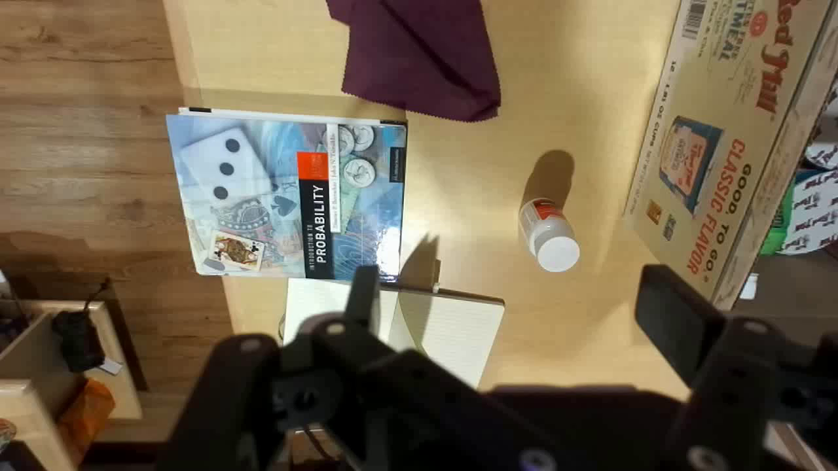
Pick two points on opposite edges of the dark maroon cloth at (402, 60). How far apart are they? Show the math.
Real size ≈ 14.8 cm
Opposite edges: (346, 60), (493, 60)
Apparent size = 493 − 346 = 147 px
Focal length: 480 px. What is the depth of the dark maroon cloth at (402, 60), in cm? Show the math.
Distance = focal length × real size / apparent size = 480 × 14.8 / 147 = 48.3 cm
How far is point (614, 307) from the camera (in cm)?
65.1
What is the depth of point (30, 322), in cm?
141.3
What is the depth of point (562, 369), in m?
0.706
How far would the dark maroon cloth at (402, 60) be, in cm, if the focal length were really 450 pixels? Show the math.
Distance = focal length × real size / apparent size = 450 × 14.8 / 147 = 45.3 cm
